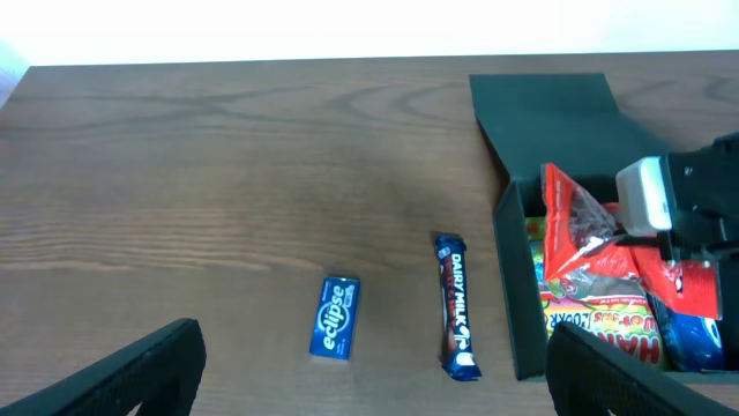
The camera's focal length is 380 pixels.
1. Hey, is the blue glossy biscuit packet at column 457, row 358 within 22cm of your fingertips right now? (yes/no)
no
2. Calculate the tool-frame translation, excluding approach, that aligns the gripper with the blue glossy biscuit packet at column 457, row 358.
right: 8.0cm and down: 20.7cm
